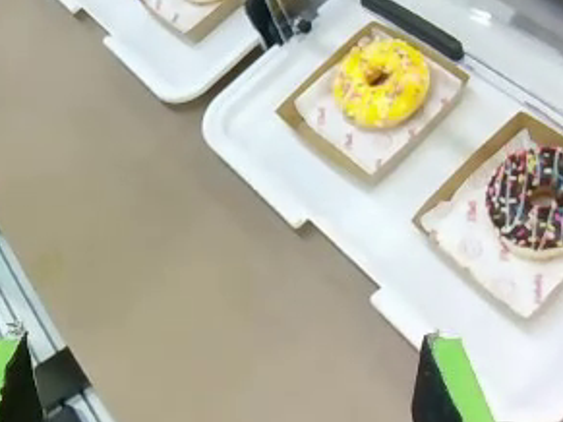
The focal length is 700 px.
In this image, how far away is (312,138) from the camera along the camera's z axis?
0.675 m

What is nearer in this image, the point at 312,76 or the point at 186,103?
the point at 312,76

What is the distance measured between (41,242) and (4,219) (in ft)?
0.242

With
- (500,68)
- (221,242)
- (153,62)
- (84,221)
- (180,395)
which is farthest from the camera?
(153,62)

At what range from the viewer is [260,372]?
0.598 m

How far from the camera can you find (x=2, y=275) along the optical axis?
93.3cm

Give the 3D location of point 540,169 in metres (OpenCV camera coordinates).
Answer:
(0.214, -0.031, 0.551)

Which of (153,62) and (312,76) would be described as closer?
(312,76)

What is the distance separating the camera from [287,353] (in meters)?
0.599

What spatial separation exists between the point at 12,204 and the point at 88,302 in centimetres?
18.7

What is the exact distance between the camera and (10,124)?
0.854 meters

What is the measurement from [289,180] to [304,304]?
0.123m

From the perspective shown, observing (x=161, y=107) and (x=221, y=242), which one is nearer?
(x=221, y=242)

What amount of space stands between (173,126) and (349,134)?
20.4cm

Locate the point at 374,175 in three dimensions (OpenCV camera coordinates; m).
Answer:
(0.084, -0.032, 0.631)

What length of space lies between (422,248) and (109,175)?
0.358 m

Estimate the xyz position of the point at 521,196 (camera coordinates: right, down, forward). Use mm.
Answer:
(195, -10, 547)

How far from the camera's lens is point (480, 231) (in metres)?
0.571

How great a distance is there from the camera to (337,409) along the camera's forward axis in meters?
0.561

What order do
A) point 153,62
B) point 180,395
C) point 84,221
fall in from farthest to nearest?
1. point 153,62
2. point 84,221
3. point 180,395

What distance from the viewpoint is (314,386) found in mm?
577

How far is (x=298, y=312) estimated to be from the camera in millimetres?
612

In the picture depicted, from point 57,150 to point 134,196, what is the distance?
14.4 cm
